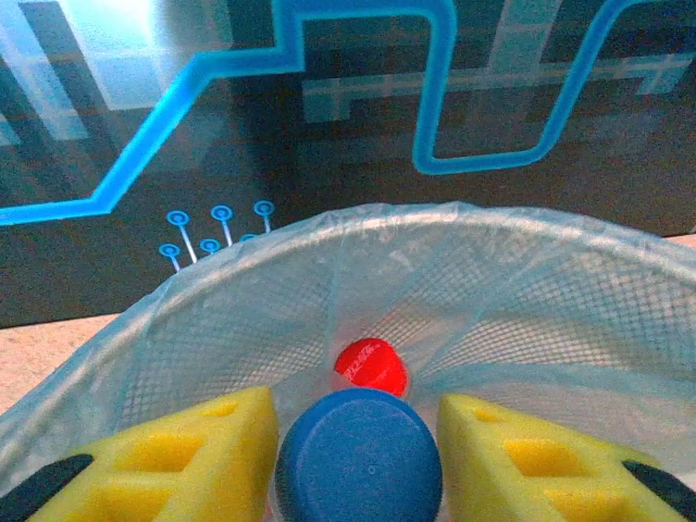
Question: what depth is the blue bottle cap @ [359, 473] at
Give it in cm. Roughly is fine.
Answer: From the lens, the blue bottle cap @ [359, 473] is about 8 cm away.

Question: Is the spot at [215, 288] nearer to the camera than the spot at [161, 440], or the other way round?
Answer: Between the spot at [161, 440] and the spot at [215, 288], the one that comes first in depth is the spot at [161, 440].

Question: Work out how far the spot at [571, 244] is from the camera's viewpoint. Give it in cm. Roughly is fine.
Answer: The spot at [571, 244] lies at roughly 14 cm from the camera.

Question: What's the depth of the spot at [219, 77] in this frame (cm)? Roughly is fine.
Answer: The estimated depth of the spot at [219, 77] from the camera is 27 cm.

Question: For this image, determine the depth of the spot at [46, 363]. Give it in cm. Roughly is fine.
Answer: The range from the camera to the spot at [46, 363] is 41 cm.

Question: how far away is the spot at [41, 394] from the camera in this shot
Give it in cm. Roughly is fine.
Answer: The distance between the lens and the spot at [41, 394] is 11 cm.

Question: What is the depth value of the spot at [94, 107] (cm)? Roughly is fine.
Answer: Measured from the camera, the spot at [94, 107] is 27 cm away.

